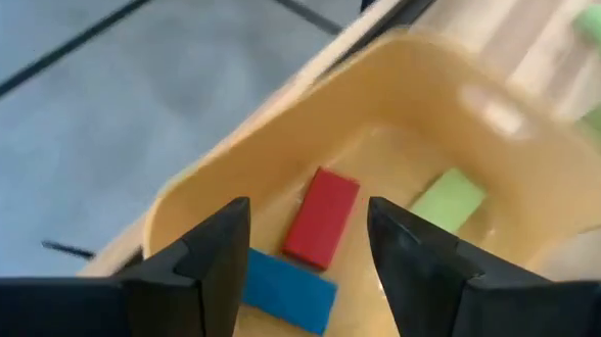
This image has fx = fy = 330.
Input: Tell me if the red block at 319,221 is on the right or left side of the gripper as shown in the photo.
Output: right
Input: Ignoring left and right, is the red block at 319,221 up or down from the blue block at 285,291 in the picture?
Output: up
